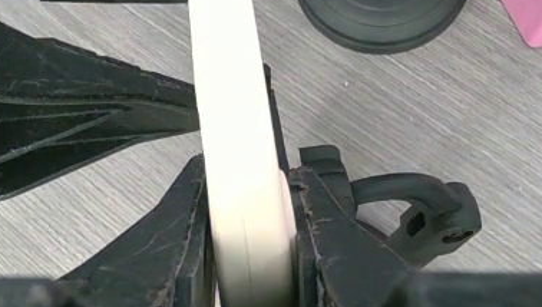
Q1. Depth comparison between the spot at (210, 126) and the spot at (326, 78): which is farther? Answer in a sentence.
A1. The spot at (326, 78) is the farther one.

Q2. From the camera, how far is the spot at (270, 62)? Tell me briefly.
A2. Looks like 39.2 centimetres.

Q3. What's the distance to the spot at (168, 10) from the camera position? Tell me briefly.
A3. Roughly 40.5 centimetres from the viewpoint.

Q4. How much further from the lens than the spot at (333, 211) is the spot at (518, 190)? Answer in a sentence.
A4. The gap is 25.2 centimetres.

